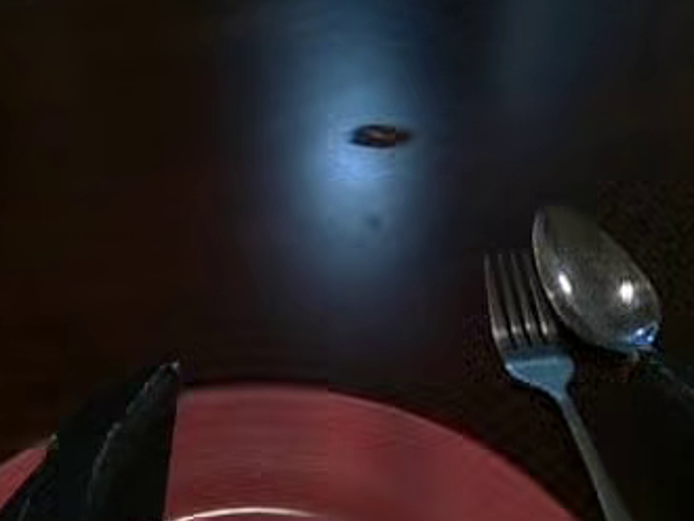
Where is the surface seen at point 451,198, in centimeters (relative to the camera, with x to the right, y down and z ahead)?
(4.6, -2.7, 38.4)

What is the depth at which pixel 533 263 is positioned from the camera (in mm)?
345

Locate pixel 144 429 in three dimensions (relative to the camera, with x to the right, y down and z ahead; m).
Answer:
(-0.022, 0.018, 0.091)

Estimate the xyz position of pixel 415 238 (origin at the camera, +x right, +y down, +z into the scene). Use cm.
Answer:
(2.8, -0.9, 35.8)

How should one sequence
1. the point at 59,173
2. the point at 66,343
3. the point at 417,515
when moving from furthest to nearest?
1. the point at 59,173
2. the point at 66,343
3. the point at 417,515

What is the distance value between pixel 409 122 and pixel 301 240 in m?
0.119

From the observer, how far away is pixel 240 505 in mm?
231

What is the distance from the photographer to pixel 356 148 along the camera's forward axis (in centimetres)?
42.6

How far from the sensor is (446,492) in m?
0.222

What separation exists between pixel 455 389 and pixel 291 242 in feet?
0.352

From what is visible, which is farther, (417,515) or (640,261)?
(640,261)

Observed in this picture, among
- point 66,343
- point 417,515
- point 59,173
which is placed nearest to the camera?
point 417,515

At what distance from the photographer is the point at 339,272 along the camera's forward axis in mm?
339

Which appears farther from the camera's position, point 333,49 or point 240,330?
point 333,49

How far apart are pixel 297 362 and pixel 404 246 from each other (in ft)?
0.274

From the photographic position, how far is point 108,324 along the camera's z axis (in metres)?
0.313

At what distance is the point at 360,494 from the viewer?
22.8cm

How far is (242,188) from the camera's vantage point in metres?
0.395

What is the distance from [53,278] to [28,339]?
0.038 metres

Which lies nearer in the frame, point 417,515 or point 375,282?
point 417,515

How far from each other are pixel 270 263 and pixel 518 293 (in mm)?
98

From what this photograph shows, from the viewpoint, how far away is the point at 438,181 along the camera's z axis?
15.61 inches

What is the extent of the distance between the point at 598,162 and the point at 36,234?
25.9cm
